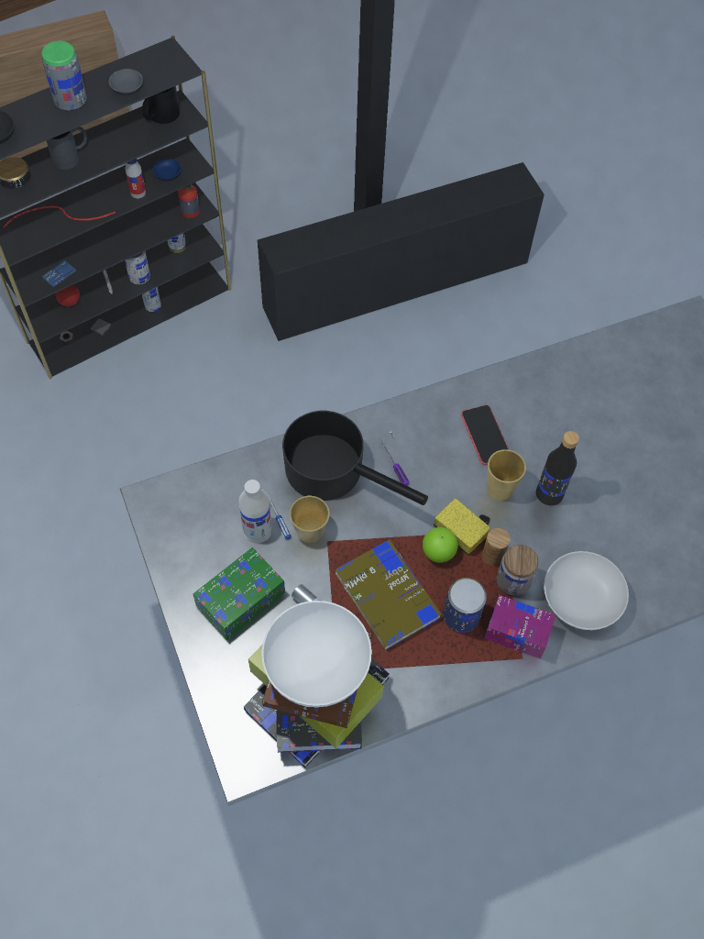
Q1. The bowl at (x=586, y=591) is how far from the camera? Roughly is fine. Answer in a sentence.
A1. The depth of the bowl at (x=586, y=591) is 7 feet.

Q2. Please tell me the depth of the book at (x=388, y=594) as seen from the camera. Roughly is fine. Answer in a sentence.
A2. In camera coordinates, the book at (x=388, y=594) has a depth of 7 feet.

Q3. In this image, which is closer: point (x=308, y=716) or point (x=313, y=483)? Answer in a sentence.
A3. When point (x=308, y=716) and point (x=313, y=483) are compared by distance to the camera, the closer is point (x=308, y=716).

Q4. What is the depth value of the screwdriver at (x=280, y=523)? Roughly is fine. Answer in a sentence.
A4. The screwdriver at (x=280, y=523) sits 7 feet from the camera.

